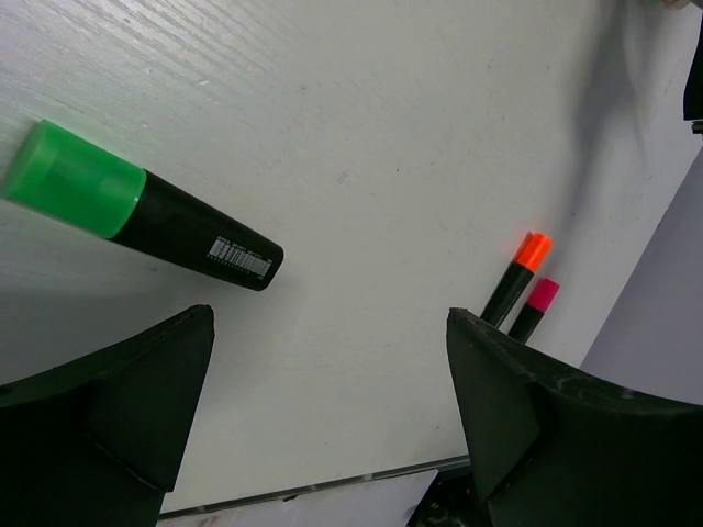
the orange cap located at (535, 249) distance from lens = 37.3 cm.
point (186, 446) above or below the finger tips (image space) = Below.
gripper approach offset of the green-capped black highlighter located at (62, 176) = 2.0 cm.
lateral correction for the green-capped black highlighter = Left.
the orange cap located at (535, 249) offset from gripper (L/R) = Right 17.1 cm.
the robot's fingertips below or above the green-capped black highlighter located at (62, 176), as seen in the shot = Below.
